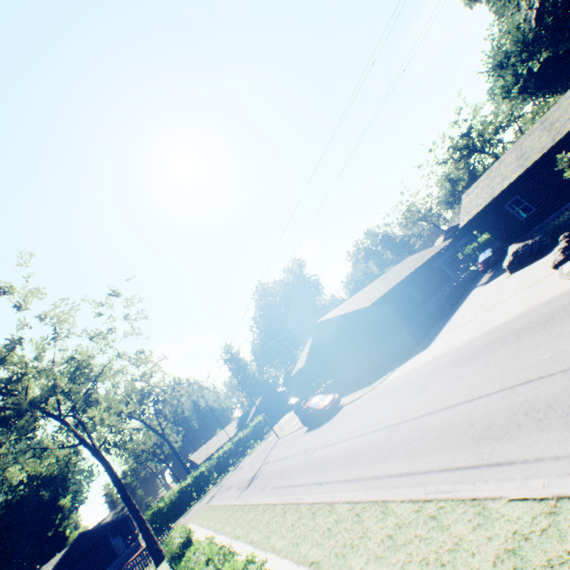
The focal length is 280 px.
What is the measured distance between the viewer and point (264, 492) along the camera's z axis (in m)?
16.7

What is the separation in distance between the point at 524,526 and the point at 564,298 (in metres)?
8.82

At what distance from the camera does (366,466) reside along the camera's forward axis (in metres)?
9.79

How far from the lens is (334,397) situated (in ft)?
73.2

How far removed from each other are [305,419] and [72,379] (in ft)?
57.2

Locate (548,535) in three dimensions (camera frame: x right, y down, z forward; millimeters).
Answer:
(3456, 3292, 3742)

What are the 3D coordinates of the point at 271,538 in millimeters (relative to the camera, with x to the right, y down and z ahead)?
(-489, 8974, 10094)

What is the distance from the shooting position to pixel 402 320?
25828 millimetres

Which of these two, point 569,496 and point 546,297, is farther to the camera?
point 546,297

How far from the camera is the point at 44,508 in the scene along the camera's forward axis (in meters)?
53.9

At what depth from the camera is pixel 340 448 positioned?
13430 mm

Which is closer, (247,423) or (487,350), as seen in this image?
(487,350)

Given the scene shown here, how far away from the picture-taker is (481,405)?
7.79 m

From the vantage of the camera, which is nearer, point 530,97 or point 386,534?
point 386,534

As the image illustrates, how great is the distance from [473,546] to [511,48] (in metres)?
44.6

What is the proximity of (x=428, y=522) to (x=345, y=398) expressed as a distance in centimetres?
1852

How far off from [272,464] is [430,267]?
26.1m

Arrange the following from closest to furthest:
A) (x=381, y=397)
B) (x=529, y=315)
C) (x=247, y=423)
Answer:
(x=529, y=315) < (x=381, y=397) < (x=247, y=423)

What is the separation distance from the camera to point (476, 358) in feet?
35.3

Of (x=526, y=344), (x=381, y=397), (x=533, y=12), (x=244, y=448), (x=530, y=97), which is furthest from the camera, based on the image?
(x=244, y=448)

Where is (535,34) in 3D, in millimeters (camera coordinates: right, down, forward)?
(24150, -24150, 27453)

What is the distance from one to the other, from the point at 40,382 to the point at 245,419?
4571cm

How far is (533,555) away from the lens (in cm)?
367
